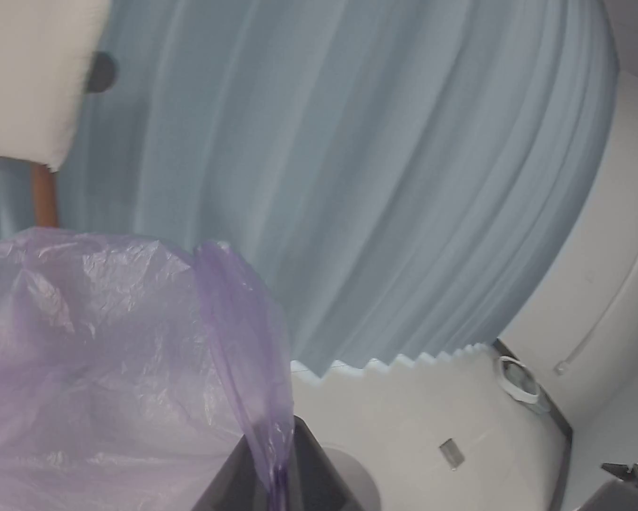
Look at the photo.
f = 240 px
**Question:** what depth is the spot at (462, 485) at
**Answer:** 0.620 m

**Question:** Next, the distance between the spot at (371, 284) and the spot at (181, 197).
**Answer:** 0.505 m

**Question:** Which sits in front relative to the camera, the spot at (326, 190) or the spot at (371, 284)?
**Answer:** The spot at (326, 190)

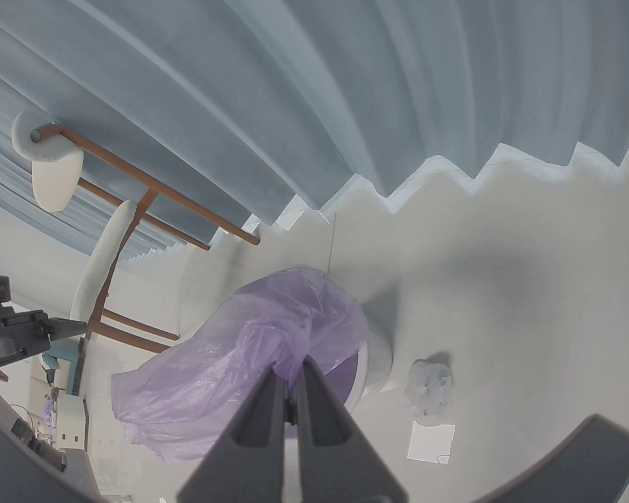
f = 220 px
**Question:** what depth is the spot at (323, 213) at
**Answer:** 0.642 m

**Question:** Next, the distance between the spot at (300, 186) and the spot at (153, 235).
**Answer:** 0.950 m

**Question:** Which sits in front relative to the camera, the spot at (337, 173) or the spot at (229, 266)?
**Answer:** The spot at (337, 173)

